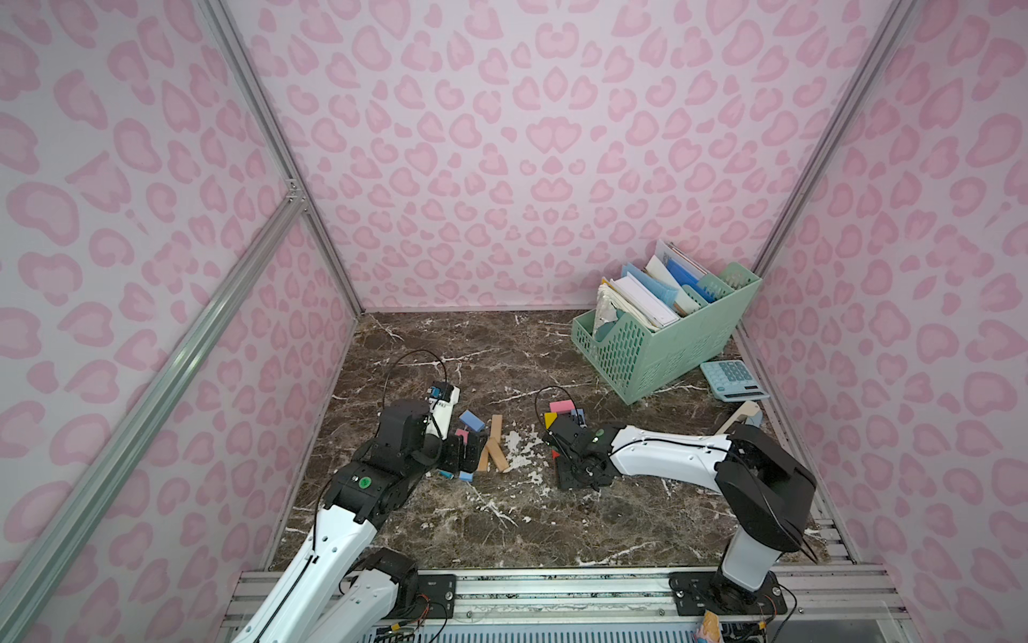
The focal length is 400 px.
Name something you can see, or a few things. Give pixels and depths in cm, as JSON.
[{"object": "green plastic file basket", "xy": [637, 361], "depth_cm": 89.6}, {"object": "blue folder", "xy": [683, 275], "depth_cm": 99.5}, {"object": "white papers stack", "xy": [617, 294], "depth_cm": 89.7}, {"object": "upright wooden block", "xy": [497, 418], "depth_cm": 98.6}]
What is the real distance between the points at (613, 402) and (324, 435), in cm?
71.8
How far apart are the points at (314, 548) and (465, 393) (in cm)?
60.4
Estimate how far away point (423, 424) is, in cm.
58.0
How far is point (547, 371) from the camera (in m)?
1.087
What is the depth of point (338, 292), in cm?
118.4
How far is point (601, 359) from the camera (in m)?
1.046
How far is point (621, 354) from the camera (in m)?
0.947
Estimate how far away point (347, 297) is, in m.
1.208
